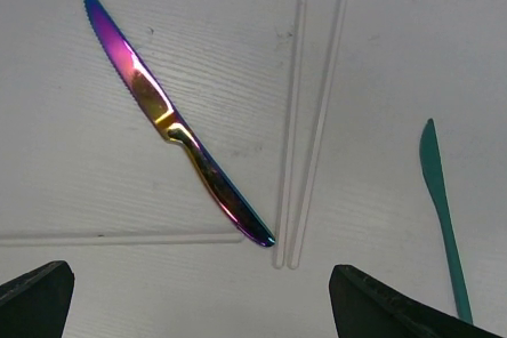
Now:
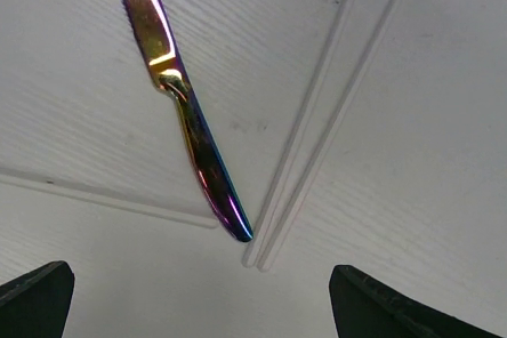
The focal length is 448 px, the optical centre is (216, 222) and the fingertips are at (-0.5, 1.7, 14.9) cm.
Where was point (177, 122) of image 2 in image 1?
[189, 163]
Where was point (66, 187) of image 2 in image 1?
[114, 237]
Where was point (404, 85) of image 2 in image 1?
[368, 82]
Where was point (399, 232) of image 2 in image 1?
[405, 207]
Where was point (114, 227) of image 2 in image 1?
[160, 261]
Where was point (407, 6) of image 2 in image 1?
[349, 21]
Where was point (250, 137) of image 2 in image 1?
[250, 159]
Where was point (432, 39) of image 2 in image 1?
[380, 39]
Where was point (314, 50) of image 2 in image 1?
[283, 77]
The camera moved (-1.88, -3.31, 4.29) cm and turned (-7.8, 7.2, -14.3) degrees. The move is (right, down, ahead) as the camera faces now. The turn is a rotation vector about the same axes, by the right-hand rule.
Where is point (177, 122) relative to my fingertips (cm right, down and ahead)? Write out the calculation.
In image 1: (189, 163)
Lens distortion: small
Corrected for the turn = (189, 163) rotated by (7.8, -7.2, 14.3) degrees = (155, 86)
Shift in y = 86 - 122 = -36 px
Pixels from centre = 86 - 222 = -136 px
Depth = (focal length * move down - pixels from centre * move ahead) / shift = (448 * (-3.31) - (-136) * 4.29) / (-36) = (-1482.88 - (-583.44)) / (-36) = -899.44 / (-36) = 25.0 cm
Right of the camera = (x - centre x) * depth / focal length = (177 - 216) * 25.0 / 448 = -2.2 cm
Down from the camera = (y - centre y) * depth / focal length = (122 - 222) * 25.0 / 448 = -5.6 cm
From the fingertips = (right, down, depth) - fingertips = (-2.2, -5.6, 25.0) - (-0.5, 1.7, 14.9) = (-1.7, -7.3, 10.1) cm
If I closed now, would that point be between the fingertips? no
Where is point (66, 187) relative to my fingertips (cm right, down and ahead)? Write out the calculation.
In image 1: (114, 237)
Lens distortion: small
Corrected for the turn = (114, 237) rotated by (7.8, -7.2, 14.3) degrees = (59, 142)
Shift in y = 142 - 187 = -45 px
Pixels from centre = 142 - 222 = -80 px
Depth = (focal length * move down - pixels from centre * move ahead) / shift = (448 * (-3.31) - (-80) * 4.29) / (-45) = (-1482.88 - (-343.2)) / (-45) = -1139.68 / (-45) = 25.3 cm
Right of the camera = (x - centre x) * depth / focal length = (66 - 216) * 25.3 / 448 = -8.5 cm
Down from the camera = (y - centre y) * depth / focal length = (187 - 222) * 25.3 / 448 = -2.0 cm
From the fingertips = (right, down, depth) - fingertips = (-8.5, -2.0, 25.3) - (-0.5, 1.7, 14.9) = (-8.0, -3.7, 10.4) cm
If I closed now, would that point be between the fingertips? no
